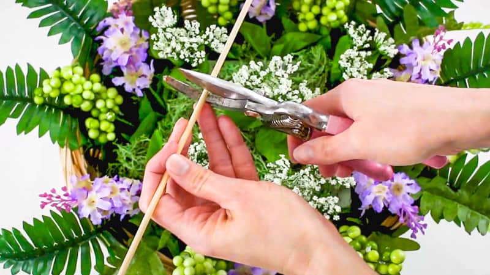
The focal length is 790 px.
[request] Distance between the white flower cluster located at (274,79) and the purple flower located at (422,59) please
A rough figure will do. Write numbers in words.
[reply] Thirteen centimetres
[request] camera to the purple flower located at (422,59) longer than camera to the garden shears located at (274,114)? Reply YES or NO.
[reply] YES
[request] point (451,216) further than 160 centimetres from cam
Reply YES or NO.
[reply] NO
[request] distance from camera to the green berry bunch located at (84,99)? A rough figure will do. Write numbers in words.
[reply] Seventy centimetres
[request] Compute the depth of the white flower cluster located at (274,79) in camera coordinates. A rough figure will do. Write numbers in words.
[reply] Seventy-one centimetres
